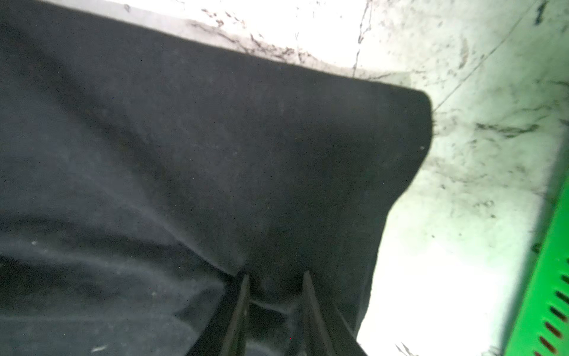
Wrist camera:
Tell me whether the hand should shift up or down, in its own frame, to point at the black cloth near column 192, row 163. up
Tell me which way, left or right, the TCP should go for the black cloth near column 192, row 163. left
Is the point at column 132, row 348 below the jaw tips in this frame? yes
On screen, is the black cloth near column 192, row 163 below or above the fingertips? above
